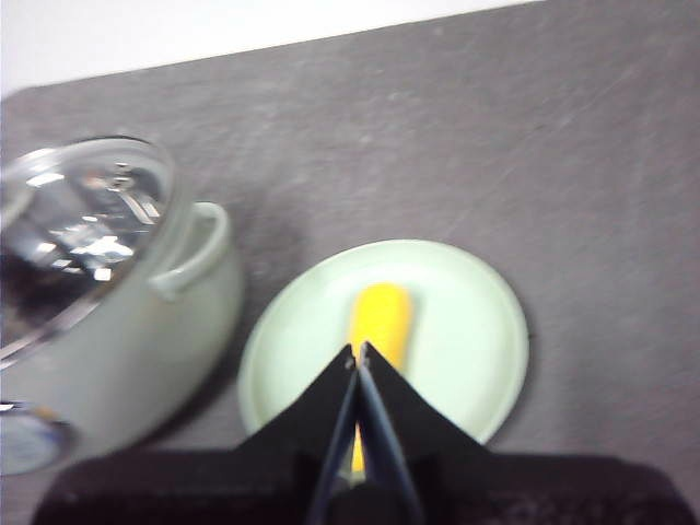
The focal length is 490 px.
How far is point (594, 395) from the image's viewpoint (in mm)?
313

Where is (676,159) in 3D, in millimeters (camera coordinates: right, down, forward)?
(271, -87, 423)

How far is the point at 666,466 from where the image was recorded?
10.91 inches

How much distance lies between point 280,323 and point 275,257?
96mm

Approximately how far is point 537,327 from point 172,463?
33.4cm

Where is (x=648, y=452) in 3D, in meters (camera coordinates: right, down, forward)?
(0.166, 0.110, 0.284)

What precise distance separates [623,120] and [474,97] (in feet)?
0.527

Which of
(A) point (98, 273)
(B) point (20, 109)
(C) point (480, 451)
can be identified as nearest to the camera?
(C) point (480, 451)

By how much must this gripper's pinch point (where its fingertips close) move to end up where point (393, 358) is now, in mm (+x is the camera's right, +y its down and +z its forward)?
(23, 40, 201)

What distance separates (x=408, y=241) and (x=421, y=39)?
16.08 inches

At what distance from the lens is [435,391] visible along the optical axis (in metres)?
0.339

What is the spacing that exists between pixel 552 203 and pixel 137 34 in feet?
2.559

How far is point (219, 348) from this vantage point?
0.375m

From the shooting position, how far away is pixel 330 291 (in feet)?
1.358

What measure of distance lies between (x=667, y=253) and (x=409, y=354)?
20.5 centimetres

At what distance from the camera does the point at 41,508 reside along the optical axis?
0.053 metres

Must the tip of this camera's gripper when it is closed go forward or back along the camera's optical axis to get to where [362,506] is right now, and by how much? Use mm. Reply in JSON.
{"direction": "back", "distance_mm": 64}

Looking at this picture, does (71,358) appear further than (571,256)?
No

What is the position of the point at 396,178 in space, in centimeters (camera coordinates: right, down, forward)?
(3.9, -8.5, 50.6)

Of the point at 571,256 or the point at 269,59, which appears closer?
the point at 571,256

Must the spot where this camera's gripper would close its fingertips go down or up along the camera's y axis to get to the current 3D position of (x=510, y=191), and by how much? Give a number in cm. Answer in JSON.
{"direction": "up", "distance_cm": 8.9}

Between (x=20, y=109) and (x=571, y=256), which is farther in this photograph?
(x=20, y=109)

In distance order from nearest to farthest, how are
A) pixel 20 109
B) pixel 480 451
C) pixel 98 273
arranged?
1. pixel 480 451
2. pixel 98 273
3. pixel 20 109

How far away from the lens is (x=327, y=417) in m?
0.090

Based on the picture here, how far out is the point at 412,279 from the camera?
40.3 centimetres

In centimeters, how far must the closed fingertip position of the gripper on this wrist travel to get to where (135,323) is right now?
22.1

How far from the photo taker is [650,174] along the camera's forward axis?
0.419 metres
